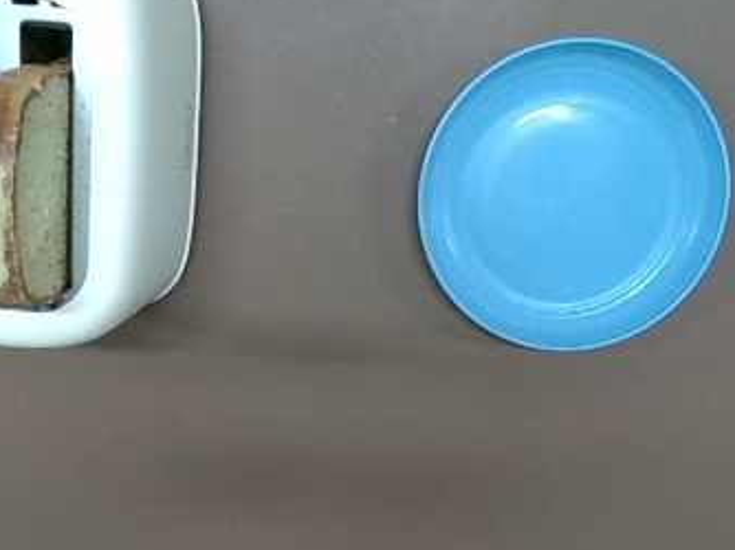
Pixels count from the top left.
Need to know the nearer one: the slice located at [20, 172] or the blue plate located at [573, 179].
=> slice
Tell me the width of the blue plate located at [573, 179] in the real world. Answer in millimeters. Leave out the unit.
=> 198
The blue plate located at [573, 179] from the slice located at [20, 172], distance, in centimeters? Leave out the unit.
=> 35.7
